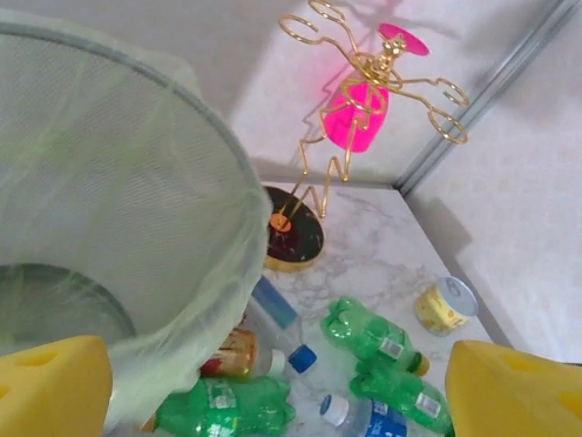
Q: Of pixel [300, 133] and pixel [142, 290], which has the smaller depth?
A: pixel [142, 290]
Q: I'm checking: pixel [444, 111] further than 2000 mm from the camera?
A: nope
Q: I'd like the distance from the camera to pixel [107, 126].
A: 374 mm
